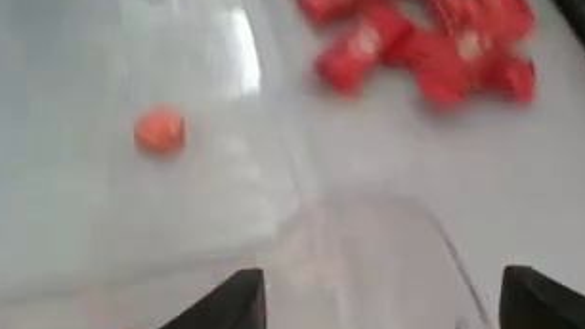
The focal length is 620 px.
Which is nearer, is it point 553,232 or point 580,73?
point 553,232

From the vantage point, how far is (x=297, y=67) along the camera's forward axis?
1.301ft

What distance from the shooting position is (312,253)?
0.31m

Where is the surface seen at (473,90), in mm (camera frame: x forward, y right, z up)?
(380, 112, 45)

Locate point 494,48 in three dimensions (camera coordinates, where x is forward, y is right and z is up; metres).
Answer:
(0.377, 0.124, 0.071)

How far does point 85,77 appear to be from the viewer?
15.34 inches

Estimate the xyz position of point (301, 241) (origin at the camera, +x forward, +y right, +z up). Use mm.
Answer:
(316, 5, -40)

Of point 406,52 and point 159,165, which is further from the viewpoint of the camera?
point 406,52

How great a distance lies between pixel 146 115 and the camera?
0.37 m

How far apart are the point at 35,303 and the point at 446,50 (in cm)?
26.9

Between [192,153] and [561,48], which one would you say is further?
[561,48]

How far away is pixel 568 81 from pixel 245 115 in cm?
20.6

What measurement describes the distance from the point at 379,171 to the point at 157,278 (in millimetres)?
131

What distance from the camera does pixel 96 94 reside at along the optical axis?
381 mm

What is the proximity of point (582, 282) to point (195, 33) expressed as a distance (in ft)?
0.91

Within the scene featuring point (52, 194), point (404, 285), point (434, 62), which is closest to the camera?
point (404, 285)

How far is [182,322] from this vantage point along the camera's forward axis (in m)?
0.08

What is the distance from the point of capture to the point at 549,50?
0.41 m

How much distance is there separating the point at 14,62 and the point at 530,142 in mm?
318

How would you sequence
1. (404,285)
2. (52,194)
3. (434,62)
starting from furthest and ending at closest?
(434,62) → (52,194) → (404,285)

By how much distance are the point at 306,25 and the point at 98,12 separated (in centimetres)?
14.0

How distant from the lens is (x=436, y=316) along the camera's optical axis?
28.9 centimetres

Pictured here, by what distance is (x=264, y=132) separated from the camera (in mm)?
362
